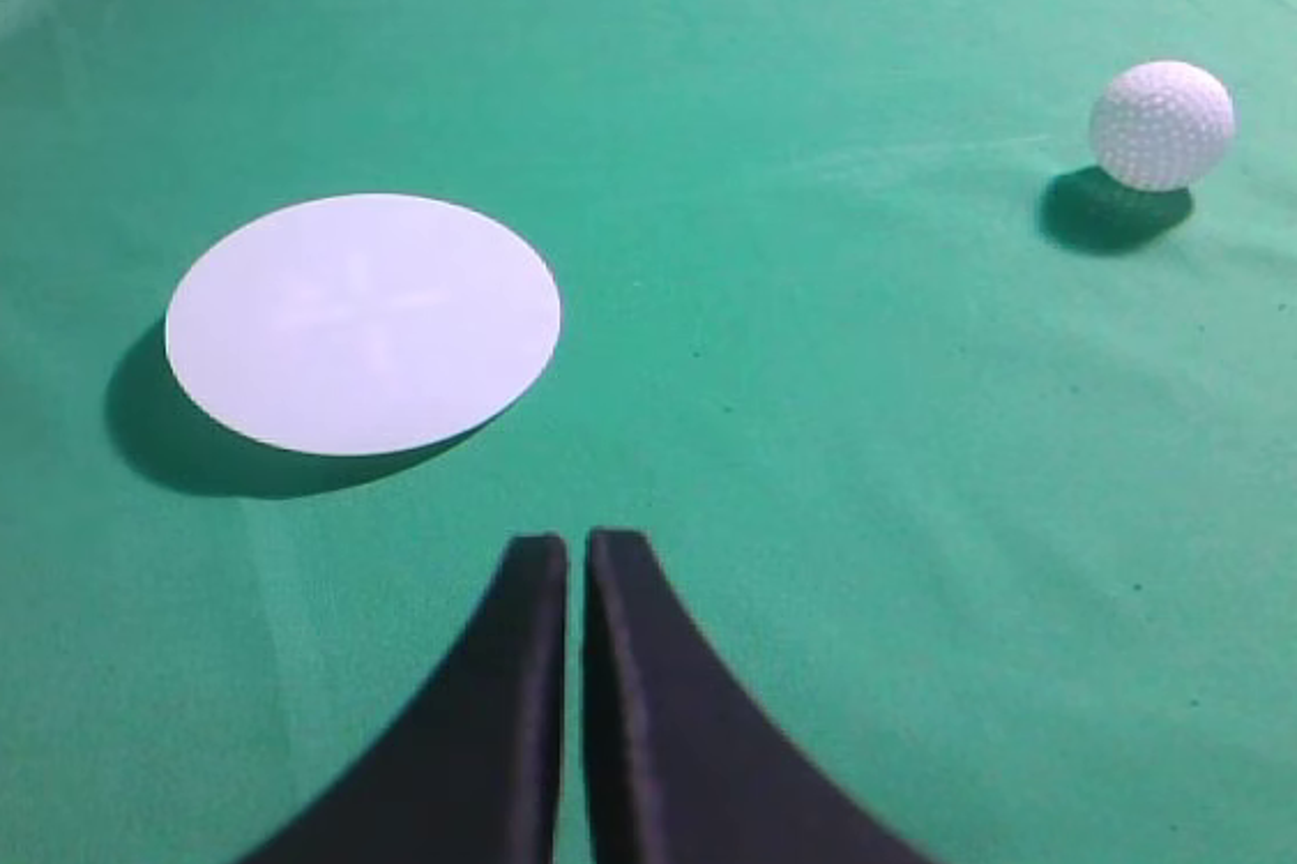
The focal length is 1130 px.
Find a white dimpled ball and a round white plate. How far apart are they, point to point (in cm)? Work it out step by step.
White dimpled ball: at (1166, 116), depth ≈ 33.4 cm
Round white plate: at (362, 323), depth ≈ 34.4 cm
Difference across the image ≈ 24.5 cm
Depth difference = 34.4 - 33.4 = 1.0 cm
Straight-line distance = sqrt(difference across the image^2 + depth difference^2) = sqrt(24.5^2 + 1.0^2) = 24.5 cm
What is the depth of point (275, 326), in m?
0.344
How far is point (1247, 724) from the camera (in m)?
0.229
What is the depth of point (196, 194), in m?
0.423
